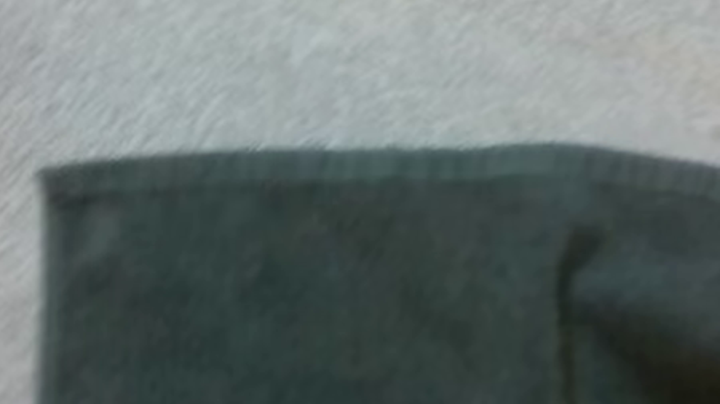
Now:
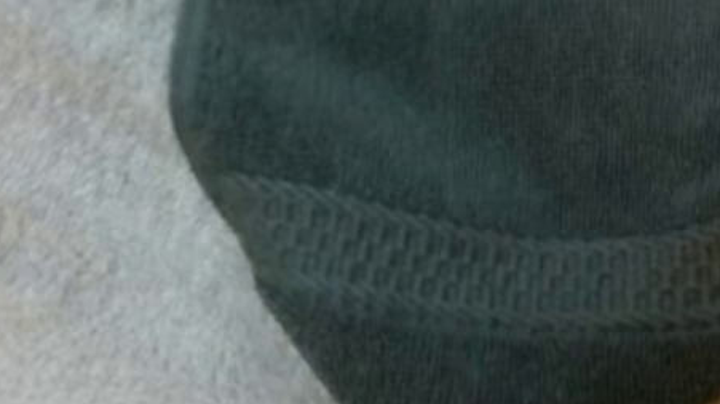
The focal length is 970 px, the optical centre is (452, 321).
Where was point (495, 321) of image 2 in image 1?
out of view
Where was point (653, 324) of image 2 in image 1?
out of view
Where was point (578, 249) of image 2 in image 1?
out of view
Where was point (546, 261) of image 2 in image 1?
out of view
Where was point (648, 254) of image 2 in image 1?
out of view
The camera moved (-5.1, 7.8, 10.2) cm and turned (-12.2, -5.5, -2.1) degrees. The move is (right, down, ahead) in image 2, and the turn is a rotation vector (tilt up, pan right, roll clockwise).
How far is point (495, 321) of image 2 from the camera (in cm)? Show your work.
In image 1: out of view, so can't triangulate
Estimated depth ≈ 15.5 cm
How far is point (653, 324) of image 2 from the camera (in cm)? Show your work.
In image 1: out of view, so can't triangulate
Estimated depth ≈ 14.9 cm
